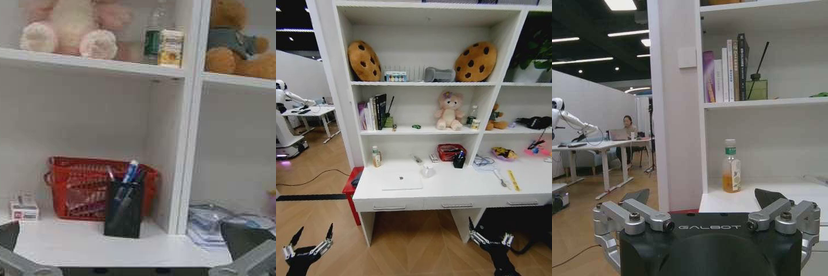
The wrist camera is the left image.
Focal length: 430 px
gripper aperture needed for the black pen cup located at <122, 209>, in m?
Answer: Approximately 0.069 meters.
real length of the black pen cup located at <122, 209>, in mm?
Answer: Approximately 106 millimeters.
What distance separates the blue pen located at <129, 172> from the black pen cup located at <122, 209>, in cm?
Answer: Approximately 8.6 centimeters.
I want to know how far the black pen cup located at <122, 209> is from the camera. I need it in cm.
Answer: Approximately 84.4 centimeters.
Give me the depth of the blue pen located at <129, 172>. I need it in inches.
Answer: Approximately 35.1 inches.
